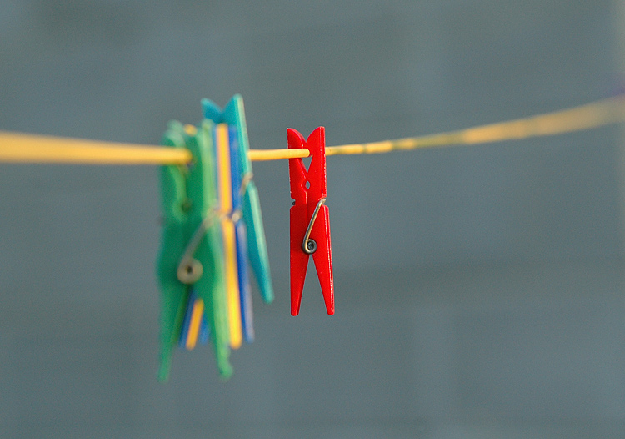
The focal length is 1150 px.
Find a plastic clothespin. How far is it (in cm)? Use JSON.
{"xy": [192, 244], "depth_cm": 37.3}
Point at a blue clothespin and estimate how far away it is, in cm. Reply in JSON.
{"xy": [248, 193], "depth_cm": 40.1}
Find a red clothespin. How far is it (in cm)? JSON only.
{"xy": [310, 217], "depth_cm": 41.7}
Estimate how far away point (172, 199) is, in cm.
37.5
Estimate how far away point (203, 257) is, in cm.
37.6
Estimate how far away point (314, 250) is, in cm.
41.6
